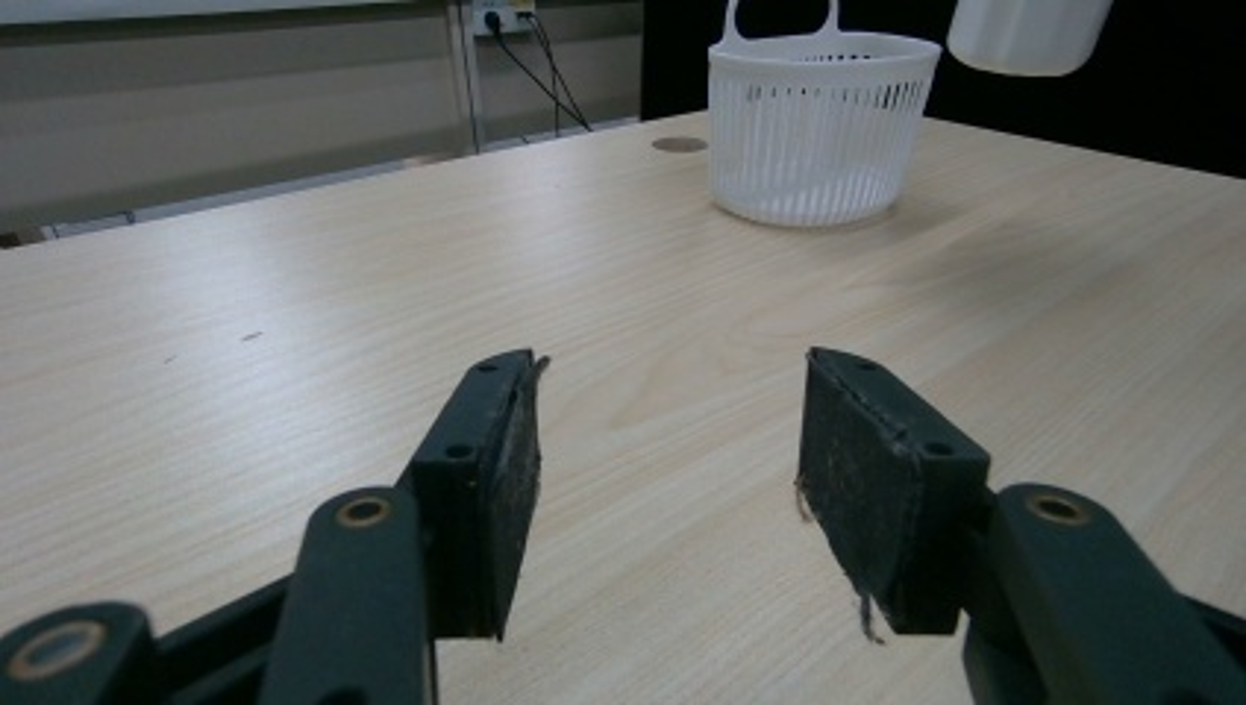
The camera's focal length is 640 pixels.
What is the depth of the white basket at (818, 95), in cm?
36.8
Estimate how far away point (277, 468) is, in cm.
21.6
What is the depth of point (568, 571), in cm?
18.0
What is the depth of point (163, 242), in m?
0.382
